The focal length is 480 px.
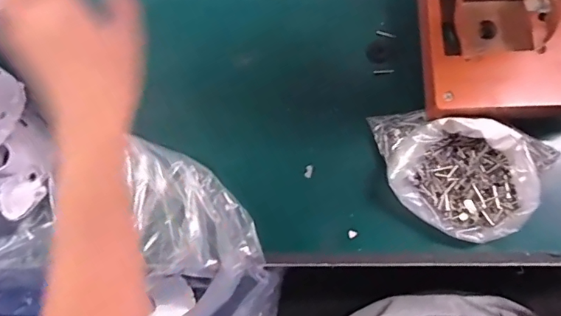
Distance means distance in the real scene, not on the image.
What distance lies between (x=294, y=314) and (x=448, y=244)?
236mm

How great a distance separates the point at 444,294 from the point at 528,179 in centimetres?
20.0

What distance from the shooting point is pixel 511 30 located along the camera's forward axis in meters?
0.385

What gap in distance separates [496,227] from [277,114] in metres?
0.215

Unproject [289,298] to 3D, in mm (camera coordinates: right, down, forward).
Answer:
(11, 164, 574)

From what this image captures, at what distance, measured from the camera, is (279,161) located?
45.4 cm

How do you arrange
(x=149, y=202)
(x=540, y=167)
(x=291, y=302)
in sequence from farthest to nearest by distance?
1. (x=291, y=302)
2. (x=149, y=202)
3. (x=540, y=167)

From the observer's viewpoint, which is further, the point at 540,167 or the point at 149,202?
the point at 149,202

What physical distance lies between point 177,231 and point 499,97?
0.292 meters

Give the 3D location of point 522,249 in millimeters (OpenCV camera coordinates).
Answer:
(206, 77, 403)

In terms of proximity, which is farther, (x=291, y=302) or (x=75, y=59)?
(x=291, y=302)

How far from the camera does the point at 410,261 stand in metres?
0.410

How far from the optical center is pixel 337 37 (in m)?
0.444

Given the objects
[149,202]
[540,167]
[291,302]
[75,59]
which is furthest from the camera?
[291,302]

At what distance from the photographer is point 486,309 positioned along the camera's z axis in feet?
1.599

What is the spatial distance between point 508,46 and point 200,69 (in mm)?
272

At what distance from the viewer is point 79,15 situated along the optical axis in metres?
0.328

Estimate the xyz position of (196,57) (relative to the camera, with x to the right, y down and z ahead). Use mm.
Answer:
(-78, -94, 451)

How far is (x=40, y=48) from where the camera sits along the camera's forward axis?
0.331 meters

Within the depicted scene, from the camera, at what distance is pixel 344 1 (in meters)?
0.437

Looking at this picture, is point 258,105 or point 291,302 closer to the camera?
point 258,105

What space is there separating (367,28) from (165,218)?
0.829ft

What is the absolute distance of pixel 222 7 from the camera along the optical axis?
0.448 meters
